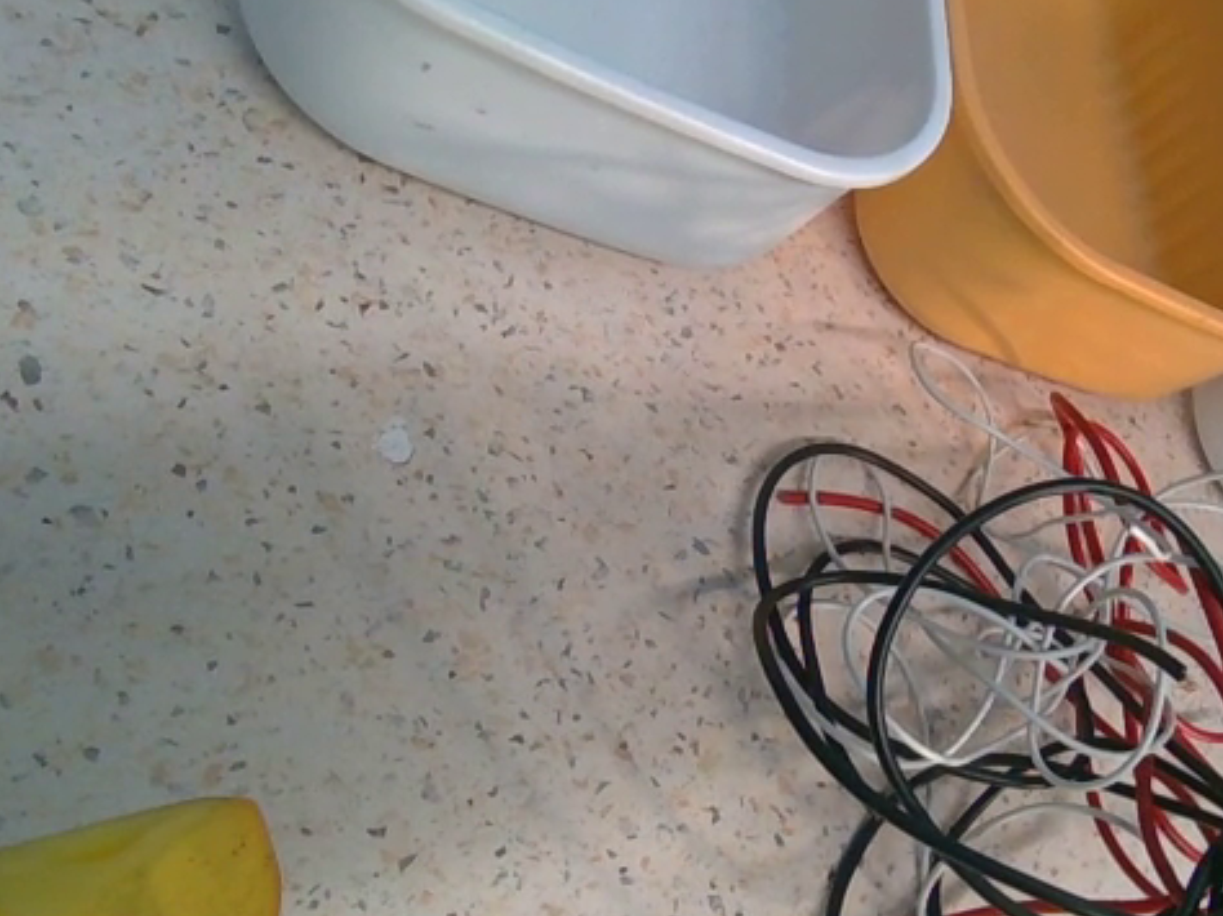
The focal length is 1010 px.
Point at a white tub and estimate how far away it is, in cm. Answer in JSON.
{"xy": [602, 16], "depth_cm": 27.9}
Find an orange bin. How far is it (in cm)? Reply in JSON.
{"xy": [1110, 230], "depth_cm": 37.8}
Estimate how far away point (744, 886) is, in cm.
21.5
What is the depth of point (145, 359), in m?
0.19
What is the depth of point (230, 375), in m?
0.20
